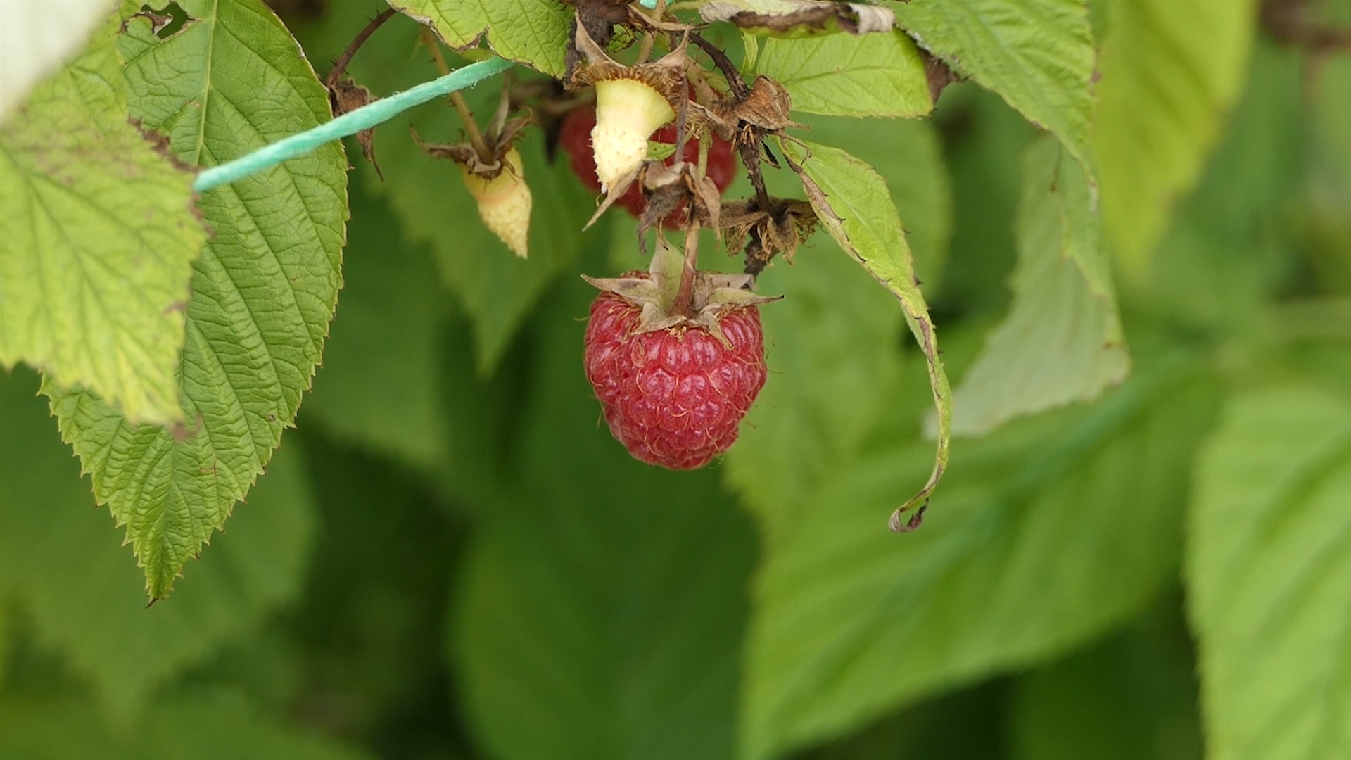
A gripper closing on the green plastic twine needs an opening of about 0.1 in.
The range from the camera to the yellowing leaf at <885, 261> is 7.8 in.
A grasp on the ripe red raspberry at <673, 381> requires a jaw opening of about 0.8 in.
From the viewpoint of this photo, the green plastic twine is 7.8 in away.
